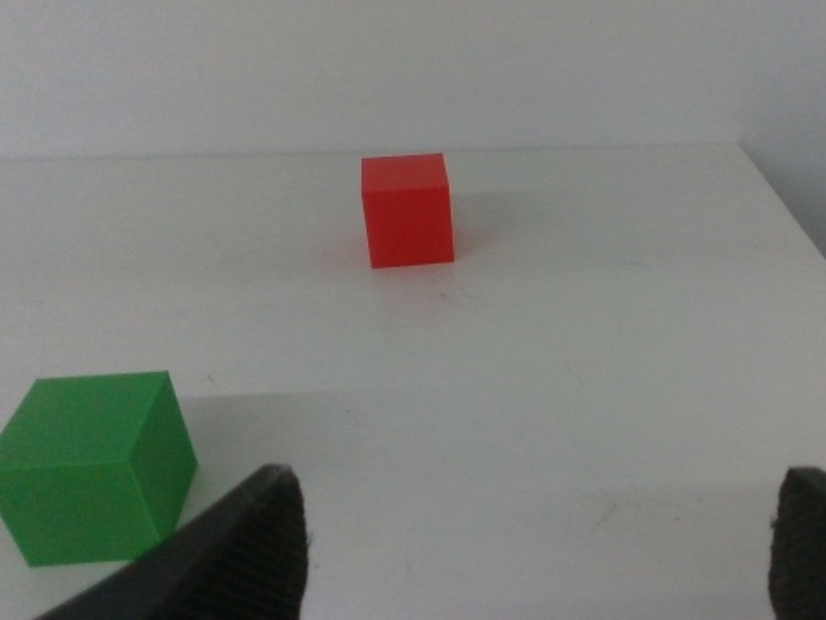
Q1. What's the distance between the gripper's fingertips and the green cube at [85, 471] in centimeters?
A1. Around 22 cm, I'd say.

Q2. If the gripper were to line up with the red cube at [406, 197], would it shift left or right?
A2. The answer is left.

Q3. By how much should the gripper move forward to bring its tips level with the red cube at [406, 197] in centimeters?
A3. About 35 cm, forward only.

